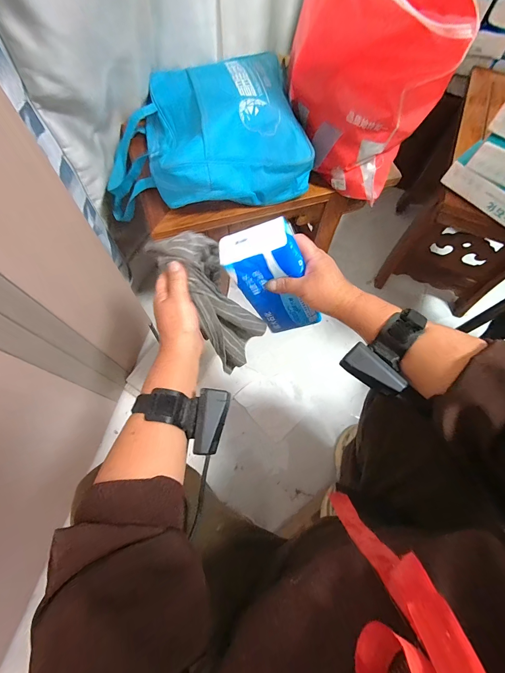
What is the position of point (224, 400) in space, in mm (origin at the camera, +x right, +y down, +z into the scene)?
(-31, 71, 331)

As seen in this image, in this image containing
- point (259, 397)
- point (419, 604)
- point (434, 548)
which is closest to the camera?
point (419, 604)

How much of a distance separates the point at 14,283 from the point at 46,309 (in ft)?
0.229

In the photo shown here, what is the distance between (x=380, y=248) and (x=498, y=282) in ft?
1.084

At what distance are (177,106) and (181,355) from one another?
1.593 feet

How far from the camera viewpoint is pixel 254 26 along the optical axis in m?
0.711

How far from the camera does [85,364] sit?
0.576 meters

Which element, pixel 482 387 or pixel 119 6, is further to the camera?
pixel 119 6

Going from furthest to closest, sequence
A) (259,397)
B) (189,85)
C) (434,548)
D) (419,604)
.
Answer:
(259,397), (189,85), (434,548), (419,604)

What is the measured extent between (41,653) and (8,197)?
1.370ft

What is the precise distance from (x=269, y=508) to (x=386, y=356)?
1.706 ft

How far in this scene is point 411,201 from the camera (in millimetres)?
1039

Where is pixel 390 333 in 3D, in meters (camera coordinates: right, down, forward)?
(0.154, -0.003, 0.334)

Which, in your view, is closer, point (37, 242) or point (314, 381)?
point (37, 242)

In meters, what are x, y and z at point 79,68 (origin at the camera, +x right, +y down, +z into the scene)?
(-0.255, -0.397, 0.444)

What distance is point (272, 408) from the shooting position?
2.545 feet

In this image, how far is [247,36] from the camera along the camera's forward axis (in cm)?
71.8

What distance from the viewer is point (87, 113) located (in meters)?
0.506

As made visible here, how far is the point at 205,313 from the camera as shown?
1.294 feet

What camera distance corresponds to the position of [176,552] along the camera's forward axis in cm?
24.9

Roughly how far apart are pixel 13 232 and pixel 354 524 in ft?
1.637

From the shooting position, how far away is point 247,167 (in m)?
0.485

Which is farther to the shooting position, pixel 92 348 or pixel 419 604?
pixel 92 348
